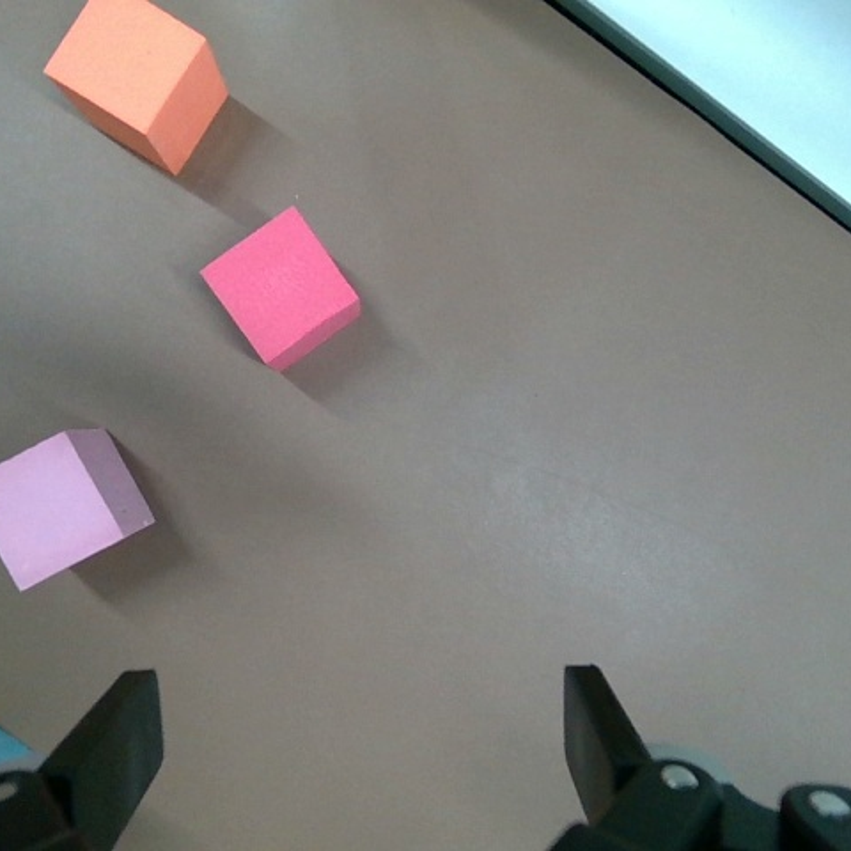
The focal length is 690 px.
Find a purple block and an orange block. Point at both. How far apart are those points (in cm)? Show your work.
Purple block: at (59, 500), depth ≈ 34.7 cm
Orange block: at (139, 71), depth ≈ 34.7 cm
Difference in the image plane ≈ 22.3 cm
Depth difference = 34.7 - 34.7 = 0.0 cm
Straight-line distance = √(difference in the image plane² + depth difference²) = √(22.3² + 0.0²) = 22.3 cm
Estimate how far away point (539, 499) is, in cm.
42.6
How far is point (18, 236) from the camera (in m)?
0.403
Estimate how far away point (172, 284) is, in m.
0.410
